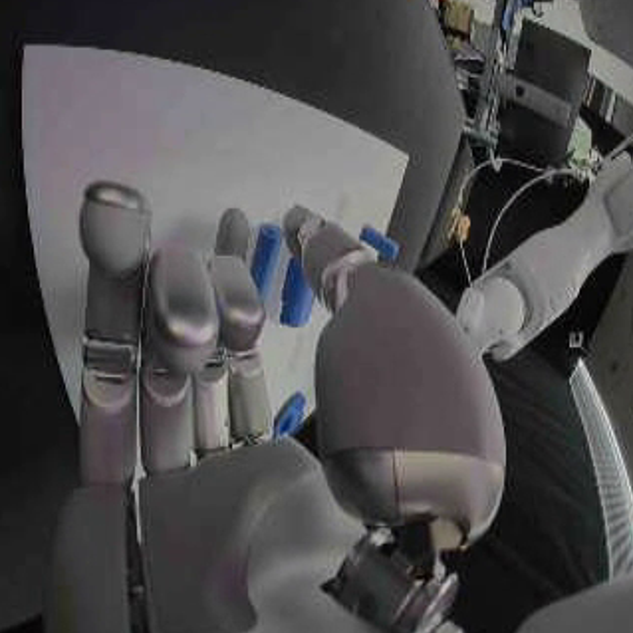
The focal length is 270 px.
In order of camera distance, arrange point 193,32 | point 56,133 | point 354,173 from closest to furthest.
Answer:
point 56,133 → point 193,32 → point 354,173

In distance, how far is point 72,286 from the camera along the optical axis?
88 millimetres

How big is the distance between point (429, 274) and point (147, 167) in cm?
280.6

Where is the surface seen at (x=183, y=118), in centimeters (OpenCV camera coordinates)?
(-5.9, -7.3, 9.9)

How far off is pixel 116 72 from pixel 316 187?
0.154m

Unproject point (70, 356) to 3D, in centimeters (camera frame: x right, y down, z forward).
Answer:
(-12.4, 2.0, 9.9)

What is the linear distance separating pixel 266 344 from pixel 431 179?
0.436 meters

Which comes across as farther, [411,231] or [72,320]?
[411,231]

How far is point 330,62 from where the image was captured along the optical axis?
15.4cm

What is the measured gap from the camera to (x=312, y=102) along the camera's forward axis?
0.524 feet

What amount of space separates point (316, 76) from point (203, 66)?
86 mm

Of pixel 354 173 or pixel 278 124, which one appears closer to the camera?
pixel 278 124

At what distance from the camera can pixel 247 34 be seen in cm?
10.2

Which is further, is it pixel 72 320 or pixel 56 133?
pixel 72 320

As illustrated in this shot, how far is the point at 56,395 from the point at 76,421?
2.4 cm

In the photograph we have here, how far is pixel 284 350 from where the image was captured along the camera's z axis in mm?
282

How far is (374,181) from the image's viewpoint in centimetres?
27.7

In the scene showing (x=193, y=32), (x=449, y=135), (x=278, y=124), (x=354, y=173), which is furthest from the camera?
(x=449, y=135)

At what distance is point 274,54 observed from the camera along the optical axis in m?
0.120

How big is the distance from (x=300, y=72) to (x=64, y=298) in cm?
16.8

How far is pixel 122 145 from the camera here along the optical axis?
8.2cm

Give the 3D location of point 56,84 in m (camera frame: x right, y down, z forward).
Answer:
(-0.090, -0.066, 0.050)

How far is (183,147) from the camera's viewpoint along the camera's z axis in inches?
4.16
